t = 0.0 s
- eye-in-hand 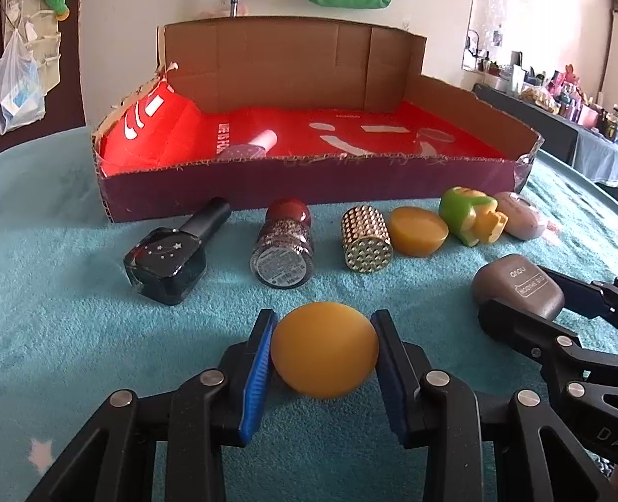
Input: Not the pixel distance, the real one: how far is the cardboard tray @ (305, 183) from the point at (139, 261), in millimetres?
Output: 111
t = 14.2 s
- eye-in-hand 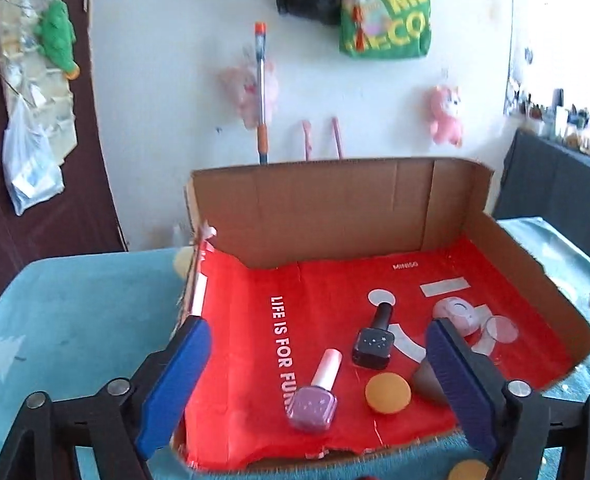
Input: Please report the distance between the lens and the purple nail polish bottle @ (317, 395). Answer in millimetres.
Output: 230
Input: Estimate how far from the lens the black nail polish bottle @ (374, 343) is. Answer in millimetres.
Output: 268
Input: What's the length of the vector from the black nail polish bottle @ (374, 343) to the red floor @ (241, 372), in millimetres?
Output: 120
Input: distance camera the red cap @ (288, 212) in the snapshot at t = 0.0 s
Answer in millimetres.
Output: 166
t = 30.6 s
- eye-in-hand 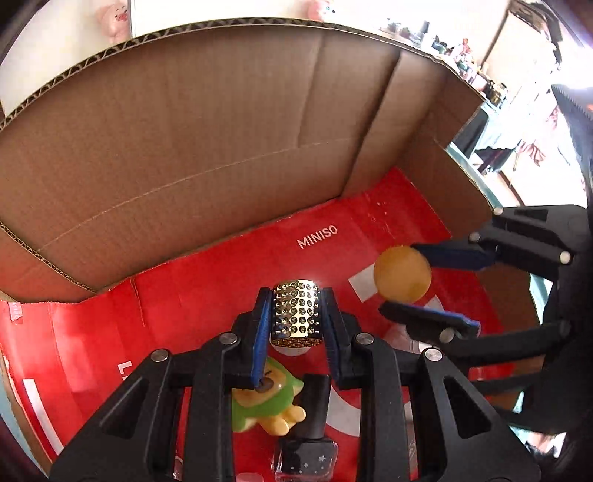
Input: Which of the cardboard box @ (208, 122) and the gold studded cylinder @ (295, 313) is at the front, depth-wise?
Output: cardboard box
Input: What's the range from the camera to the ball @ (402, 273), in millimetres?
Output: 119
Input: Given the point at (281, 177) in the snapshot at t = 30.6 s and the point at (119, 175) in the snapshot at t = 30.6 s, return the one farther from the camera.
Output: point at (281, 177) in the snapshot at t = 30.6 s
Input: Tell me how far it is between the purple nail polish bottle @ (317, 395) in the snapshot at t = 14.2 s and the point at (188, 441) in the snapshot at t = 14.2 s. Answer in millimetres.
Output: 105
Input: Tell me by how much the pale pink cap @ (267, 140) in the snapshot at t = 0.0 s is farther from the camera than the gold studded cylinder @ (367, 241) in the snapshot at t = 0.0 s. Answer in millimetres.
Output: 103
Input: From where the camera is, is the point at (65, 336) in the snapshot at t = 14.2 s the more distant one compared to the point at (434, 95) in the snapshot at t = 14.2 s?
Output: no
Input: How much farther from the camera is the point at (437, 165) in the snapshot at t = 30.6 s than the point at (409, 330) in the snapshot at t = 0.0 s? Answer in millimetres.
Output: 21
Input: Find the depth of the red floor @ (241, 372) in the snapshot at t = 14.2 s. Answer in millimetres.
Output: 264
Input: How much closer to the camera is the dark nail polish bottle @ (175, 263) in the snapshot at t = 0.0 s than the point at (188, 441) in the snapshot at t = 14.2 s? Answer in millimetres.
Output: 44
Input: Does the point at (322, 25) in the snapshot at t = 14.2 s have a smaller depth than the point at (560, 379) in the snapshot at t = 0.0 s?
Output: no
